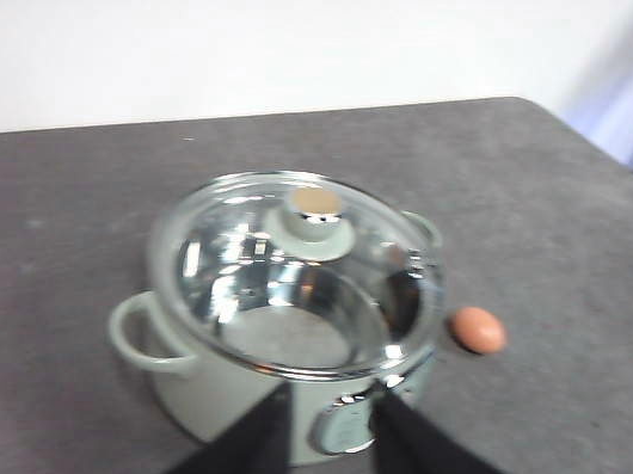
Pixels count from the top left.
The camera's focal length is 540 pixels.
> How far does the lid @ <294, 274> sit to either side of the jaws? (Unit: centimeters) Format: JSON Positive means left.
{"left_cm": 3.7}
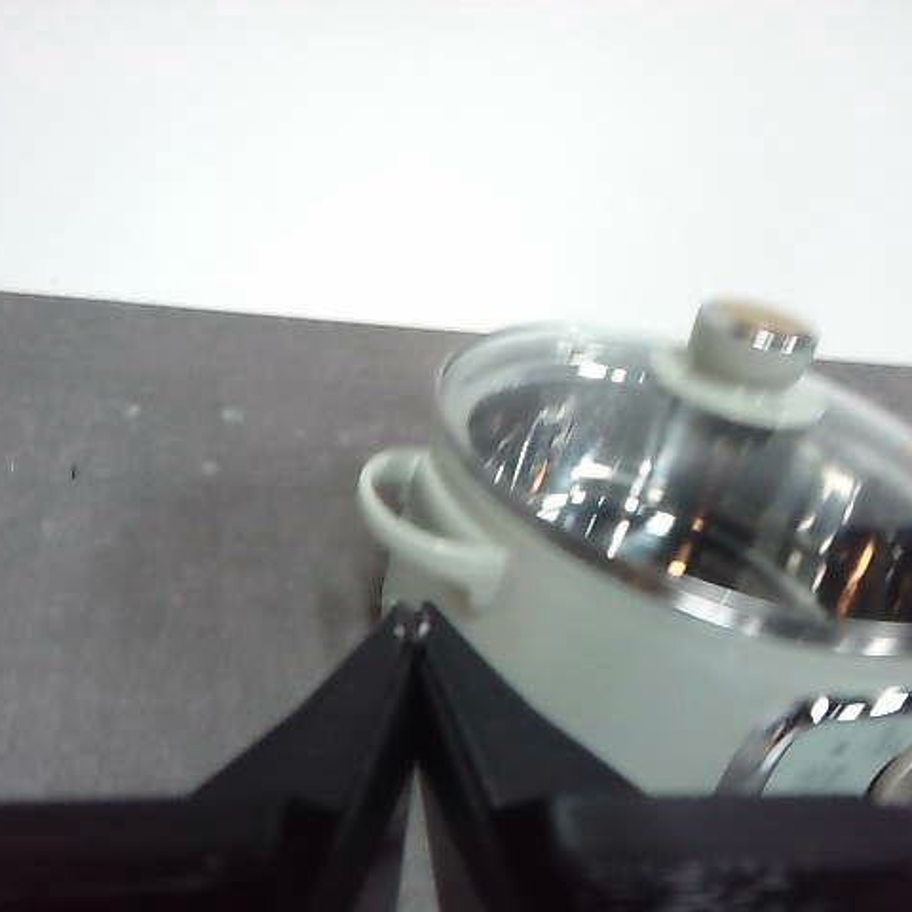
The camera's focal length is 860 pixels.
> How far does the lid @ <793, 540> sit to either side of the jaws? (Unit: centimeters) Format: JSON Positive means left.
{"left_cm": -19.1}
